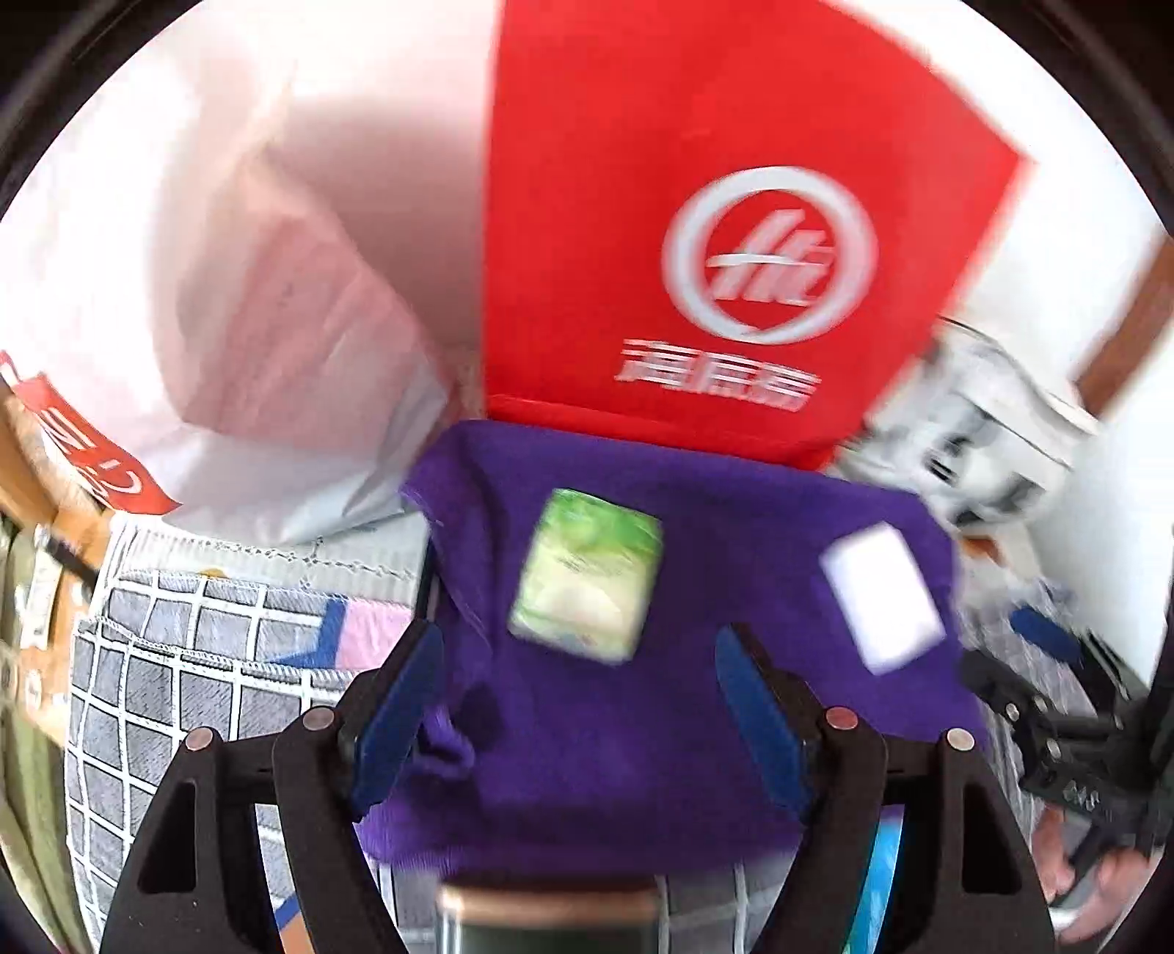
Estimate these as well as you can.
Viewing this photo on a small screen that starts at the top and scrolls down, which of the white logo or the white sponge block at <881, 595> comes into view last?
the white sponge block
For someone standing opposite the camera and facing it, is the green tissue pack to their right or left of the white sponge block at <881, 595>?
right
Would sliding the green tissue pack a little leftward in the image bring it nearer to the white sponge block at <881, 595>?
no
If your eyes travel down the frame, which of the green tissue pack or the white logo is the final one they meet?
the green tissue pack
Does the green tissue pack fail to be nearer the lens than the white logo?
yes
